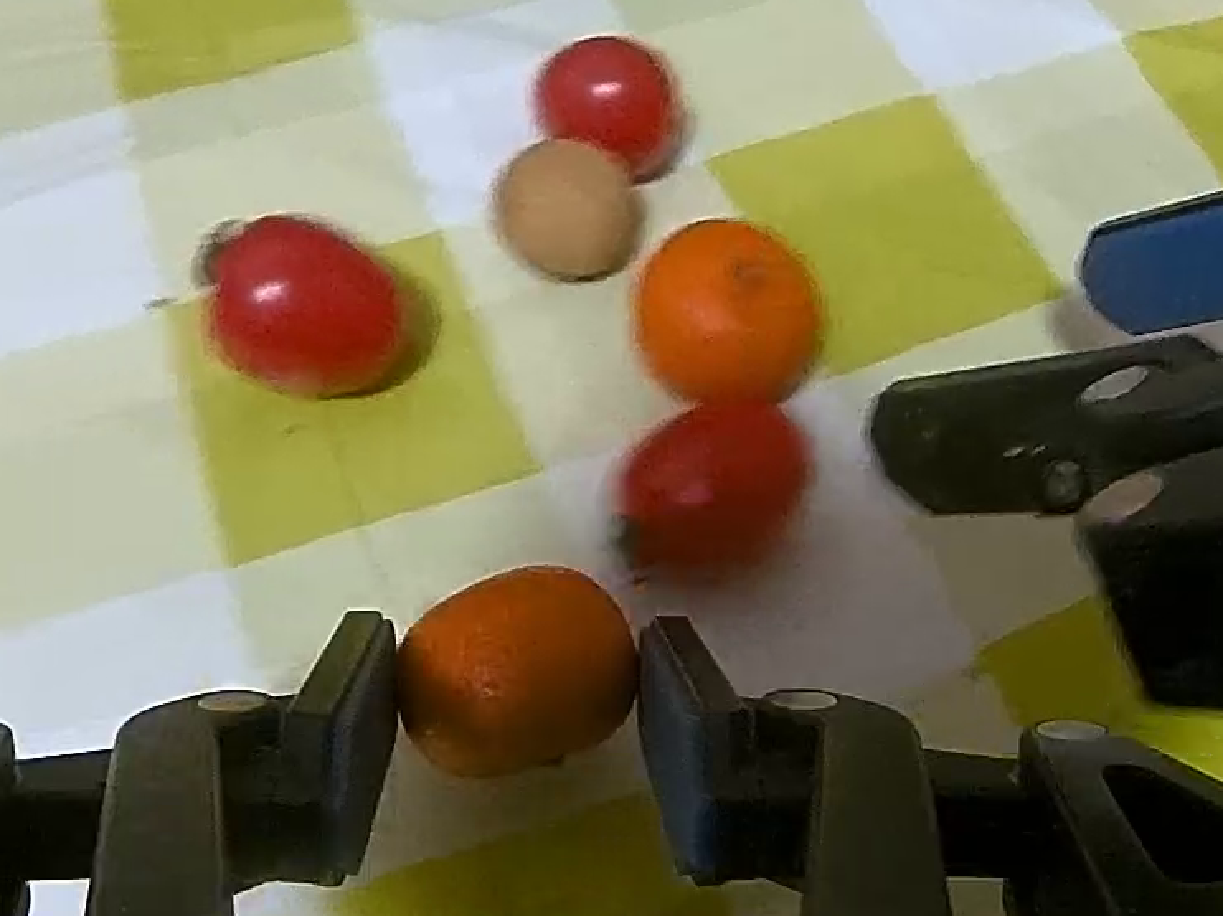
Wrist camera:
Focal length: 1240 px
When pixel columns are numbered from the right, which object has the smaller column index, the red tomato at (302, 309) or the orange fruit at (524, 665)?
the orange fruit
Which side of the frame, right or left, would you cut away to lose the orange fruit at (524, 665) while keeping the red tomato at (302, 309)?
right
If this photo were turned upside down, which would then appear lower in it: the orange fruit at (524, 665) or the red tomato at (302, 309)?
the red tomato
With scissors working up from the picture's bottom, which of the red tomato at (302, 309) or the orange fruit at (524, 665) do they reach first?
the orange fruit
